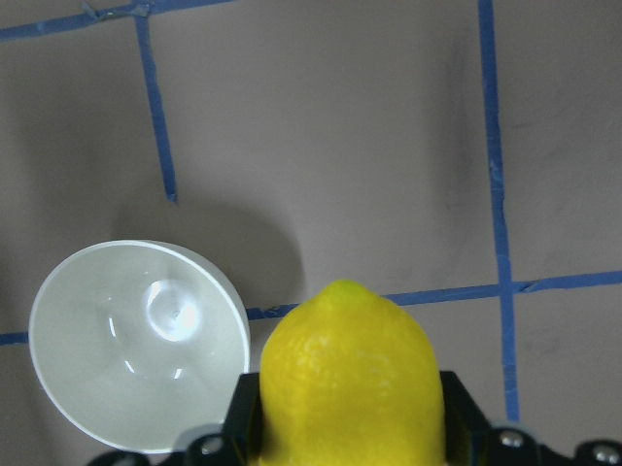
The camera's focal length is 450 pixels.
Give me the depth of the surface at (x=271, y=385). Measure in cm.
13 centimeters.
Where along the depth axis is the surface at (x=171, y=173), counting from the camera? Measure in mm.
Maybe 348 millimeters.
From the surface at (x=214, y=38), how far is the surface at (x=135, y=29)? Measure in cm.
approx 6 centimeters
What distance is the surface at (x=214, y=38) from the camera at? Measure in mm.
The surface at (x=214, y=38) sits about 326 millimeters away.
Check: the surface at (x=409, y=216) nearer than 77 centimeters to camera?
yes
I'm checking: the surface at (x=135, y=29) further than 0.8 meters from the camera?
no
